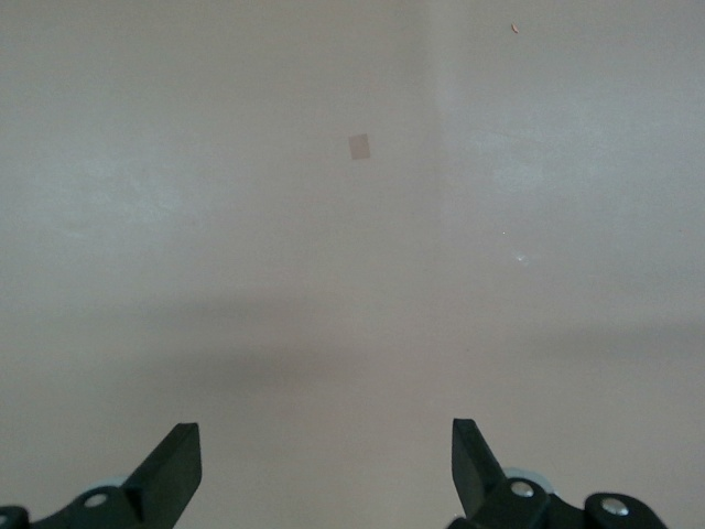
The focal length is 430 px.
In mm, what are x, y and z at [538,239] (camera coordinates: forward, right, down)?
(533, 228, -37)

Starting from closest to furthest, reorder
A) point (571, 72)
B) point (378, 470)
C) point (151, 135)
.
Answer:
point (571, 72), point (151, 135), point (378, 470)

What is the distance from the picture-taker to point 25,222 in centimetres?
56.2

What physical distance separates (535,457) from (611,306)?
22.3 cm

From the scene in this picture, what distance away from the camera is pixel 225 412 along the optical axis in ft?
1.903

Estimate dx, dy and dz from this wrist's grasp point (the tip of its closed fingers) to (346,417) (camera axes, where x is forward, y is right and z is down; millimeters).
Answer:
(408, -2, 136)

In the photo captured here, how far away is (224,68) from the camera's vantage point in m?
0.528

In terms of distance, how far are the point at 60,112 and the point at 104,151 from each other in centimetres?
7.4

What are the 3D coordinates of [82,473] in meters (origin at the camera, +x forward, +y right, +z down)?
(0.600, -0.389, 0.289)

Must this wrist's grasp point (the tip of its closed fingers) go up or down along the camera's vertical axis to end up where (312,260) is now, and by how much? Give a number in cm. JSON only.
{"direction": "up", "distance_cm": 7.3}

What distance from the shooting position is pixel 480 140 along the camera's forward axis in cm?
52.3

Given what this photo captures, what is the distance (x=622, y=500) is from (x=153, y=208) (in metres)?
0.575

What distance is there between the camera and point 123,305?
56.9 cm

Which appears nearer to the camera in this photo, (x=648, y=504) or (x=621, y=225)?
(x=621, y=225)

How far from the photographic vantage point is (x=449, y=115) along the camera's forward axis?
521 millimetres

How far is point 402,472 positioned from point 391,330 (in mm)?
199

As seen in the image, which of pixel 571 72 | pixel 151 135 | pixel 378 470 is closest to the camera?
pixel 571 72

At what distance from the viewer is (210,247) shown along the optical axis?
555 mm

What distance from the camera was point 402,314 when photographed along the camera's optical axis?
1.813ft

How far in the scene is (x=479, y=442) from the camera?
0.426 feet

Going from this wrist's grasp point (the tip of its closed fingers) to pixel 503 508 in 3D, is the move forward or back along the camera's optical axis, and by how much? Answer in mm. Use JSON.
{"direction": "back", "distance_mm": 64}

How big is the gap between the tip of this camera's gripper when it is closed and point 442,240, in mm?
406

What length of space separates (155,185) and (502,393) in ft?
1.728

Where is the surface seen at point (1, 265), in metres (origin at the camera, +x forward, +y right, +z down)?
(0.570, -0.477, -0.006)

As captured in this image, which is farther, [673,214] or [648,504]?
[648,504]

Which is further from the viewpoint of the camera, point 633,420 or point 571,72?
point 633,420

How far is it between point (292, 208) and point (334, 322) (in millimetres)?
156
